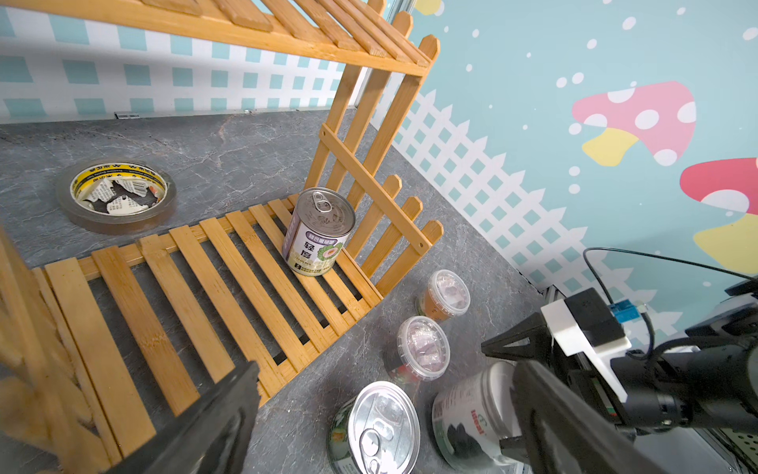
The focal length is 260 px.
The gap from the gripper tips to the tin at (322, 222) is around 23 cm.
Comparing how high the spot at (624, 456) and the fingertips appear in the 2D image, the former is lower.
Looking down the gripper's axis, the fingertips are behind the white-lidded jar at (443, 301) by 23 cm.
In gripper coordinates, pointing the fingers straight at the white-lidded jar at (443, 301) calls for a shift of 9 cm to the right and 17 cm down.
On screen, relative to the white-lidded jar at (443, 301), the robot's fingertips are lower.
